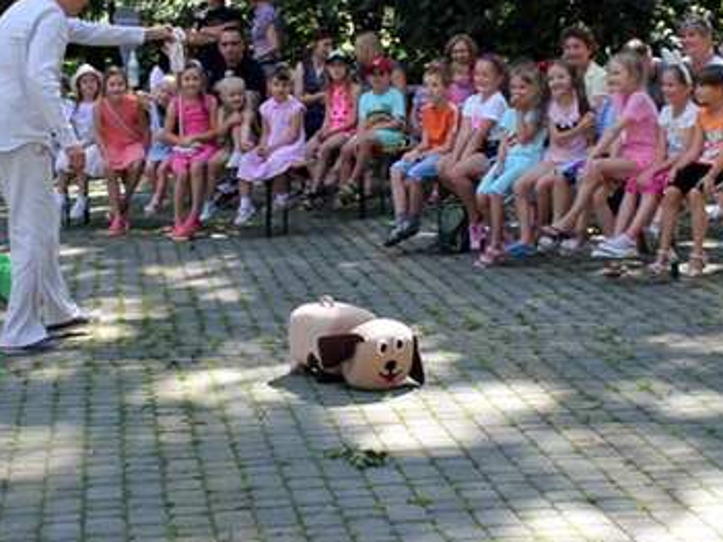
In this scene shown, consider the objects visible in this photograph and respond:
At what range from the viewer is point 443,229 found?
551 inches

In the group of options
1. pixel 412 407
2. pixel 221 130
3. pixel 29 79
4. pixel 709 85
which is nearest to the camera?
pixel 412 407

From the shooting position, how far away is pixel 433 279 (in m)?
12.8

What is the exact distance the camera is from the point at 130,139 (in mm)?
16499

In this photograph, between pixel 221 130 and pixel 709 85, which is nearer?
pixel 709 85

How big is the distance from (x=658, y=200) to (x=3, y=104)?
4800mm

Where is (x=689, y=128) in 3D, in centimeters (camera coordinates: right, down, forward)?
(227, -99, 1277)

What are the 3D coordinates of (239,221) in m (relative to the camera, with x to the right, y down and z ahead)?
(-1.05, -0.43, 15.91)

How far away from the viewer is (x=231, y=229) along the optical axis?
15899 millimetres

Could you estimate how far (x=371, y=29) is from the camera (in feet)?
58.8

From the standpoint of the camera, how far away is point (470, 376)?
9449 millimetres

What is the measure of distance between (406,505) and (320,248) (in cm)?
771

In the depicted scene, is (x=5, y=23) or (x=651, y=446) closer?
(x=651, y=446)

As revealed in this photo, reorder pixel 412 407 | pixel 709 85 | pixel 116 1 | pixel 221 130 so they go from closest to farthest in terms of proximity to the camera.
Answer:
pixel 412 407
pixel 709 85
pixel 221 130
pixel 116 1

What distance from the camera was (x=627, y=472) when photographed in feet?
24.5

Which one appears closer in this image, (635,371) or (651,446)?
(651,446)

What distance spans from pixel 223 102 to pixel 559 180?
376 cm

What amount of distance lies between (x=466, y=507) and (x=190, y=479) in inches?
47.4

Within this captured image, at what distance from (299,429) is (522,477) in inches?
51.7

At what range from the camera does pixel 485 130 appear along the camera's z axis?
46.2ft

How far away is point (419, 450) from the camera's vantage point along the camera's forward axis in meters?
7.92

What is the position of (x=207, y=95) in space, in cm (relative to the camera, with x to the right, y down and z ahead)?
(-136, -154, 1619)

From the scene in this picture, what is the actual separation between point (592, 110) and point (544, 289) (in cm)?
228
